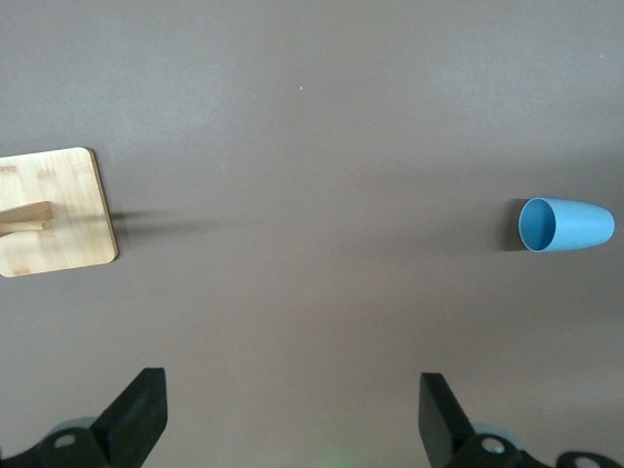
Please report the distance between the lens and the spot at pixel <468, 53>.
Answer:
about 22.9 inches
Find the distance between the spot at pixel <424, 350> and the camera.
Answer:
about 26.6 inches
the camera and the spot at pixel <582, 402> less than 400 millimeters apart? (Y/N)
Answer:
N
